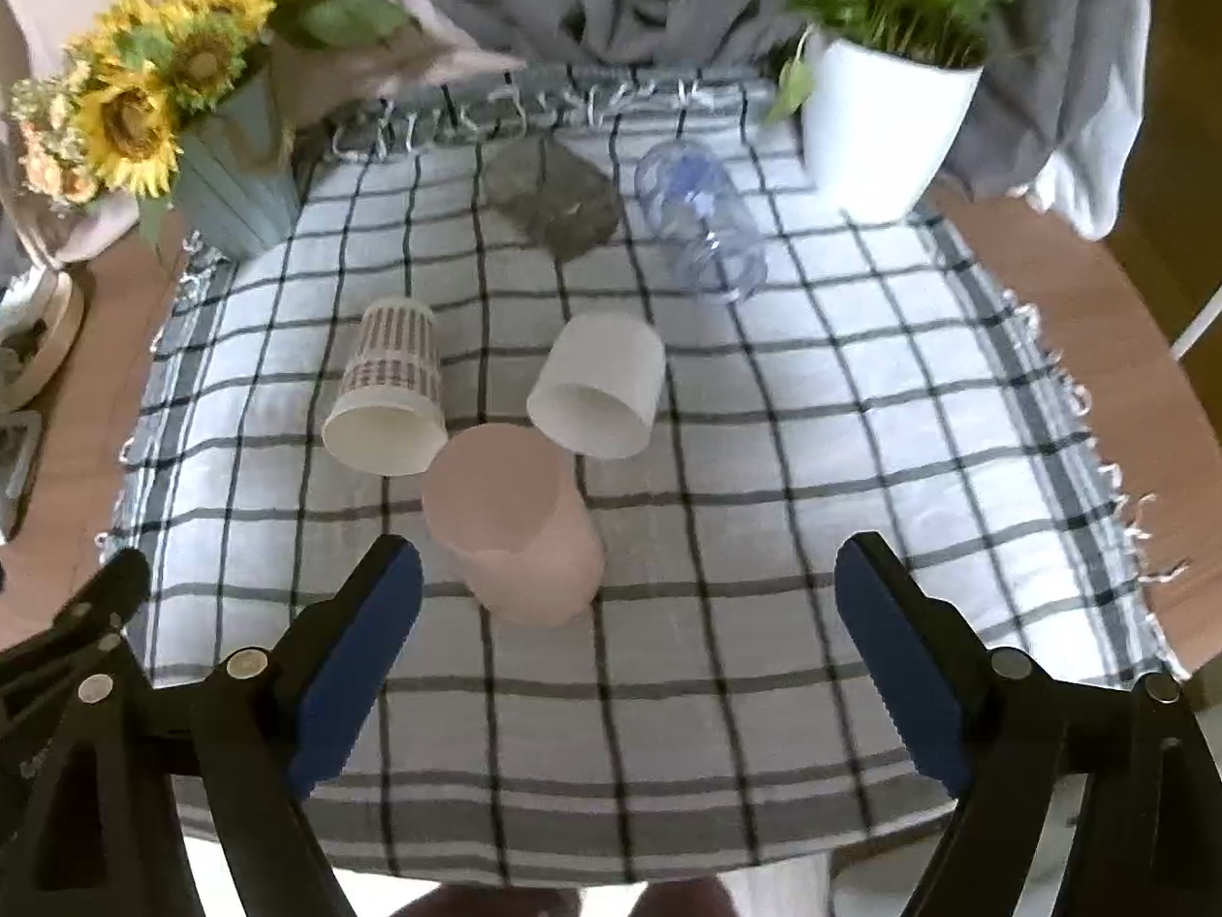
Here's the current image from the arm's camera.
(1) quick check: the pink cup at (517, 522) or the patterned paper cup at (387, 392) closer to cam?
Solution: The pink cup
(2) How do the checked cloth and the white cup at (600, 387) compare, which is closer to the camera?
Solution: The white cup
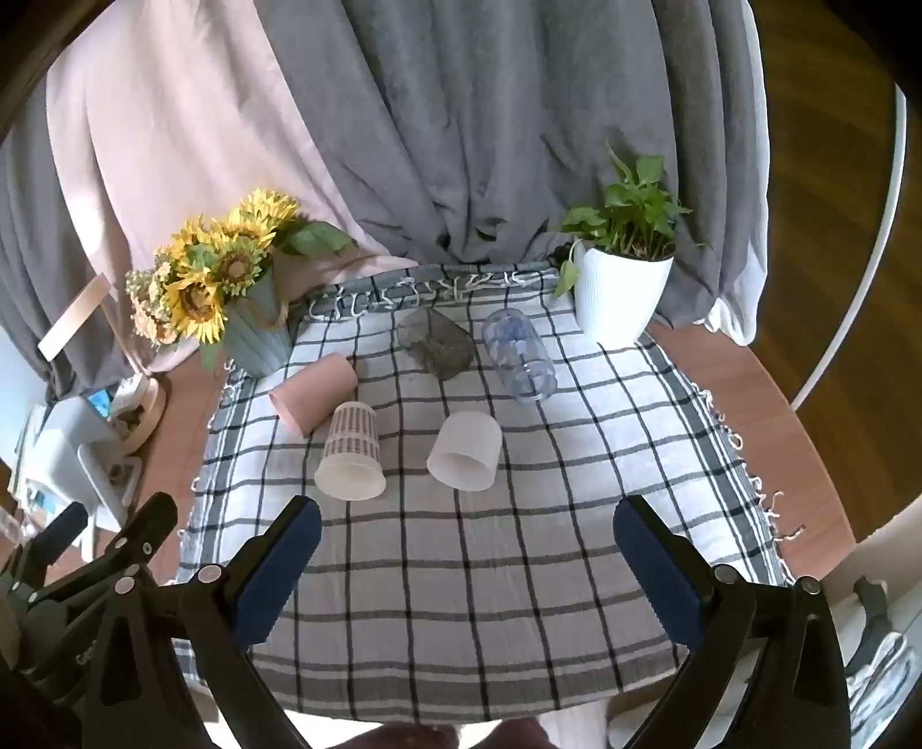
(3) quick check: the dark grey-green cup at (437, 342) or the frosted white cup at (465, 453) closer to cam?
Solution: The frosted white cup
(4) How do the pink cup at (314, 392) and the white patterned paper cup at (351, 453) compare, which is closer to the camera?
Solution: The white patterned paper cup
